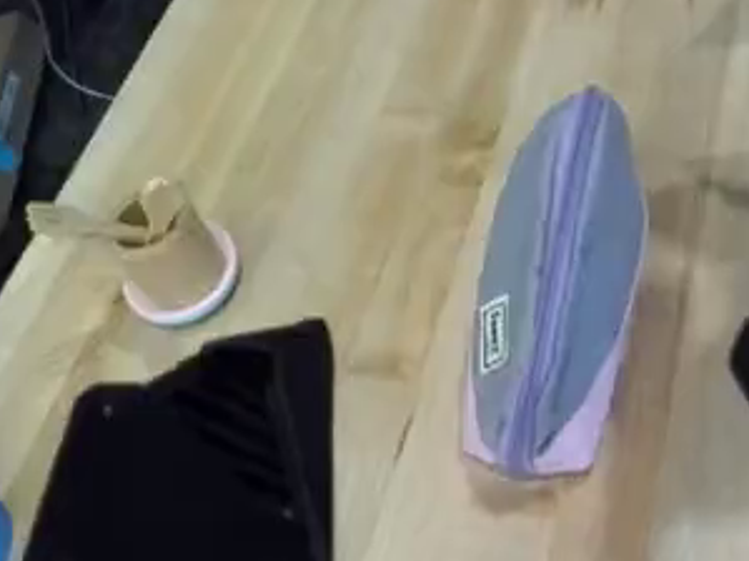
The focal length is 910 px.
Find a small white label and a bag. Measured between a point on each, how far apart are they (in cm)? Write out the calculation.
Small white label: at (492, 311), depth ≈ 48.3 cm
Bag: at (564, 254), depth ≈ 44.6 cm
Gap across the image ≈ 4.1 cm
Depth gap = 48.3 - 44.6 = 3.7 cm
Total distance = √(gap across the image² + depth gap²) = √(4.1² + 3.7²) = 5.5 cm
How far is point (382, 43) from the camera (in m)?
0.700
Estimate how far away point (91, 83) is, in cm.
206.2
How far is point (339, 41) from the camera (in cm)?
71.4
